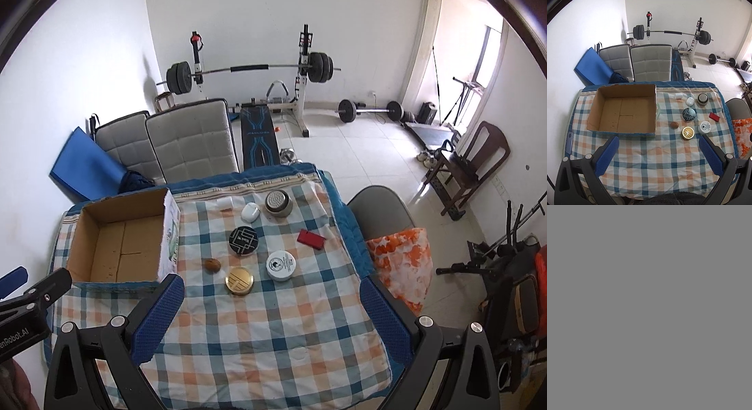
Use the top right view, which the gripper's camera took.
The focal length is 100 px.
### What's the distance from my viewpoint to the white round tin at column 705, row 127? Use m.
Approximately 0.43 m

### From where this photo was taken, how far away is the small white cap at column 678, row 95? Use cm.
Approximately 55 cm

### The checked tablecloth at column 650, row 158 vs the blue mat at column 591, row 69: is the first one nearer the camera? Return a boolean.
True

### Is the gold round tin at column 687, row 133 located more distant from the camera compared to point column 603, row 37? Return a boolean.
False

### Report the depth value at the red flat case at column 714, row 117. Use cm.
Approximately 48 cm

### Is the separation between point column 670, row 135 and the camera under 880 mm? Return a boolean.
True

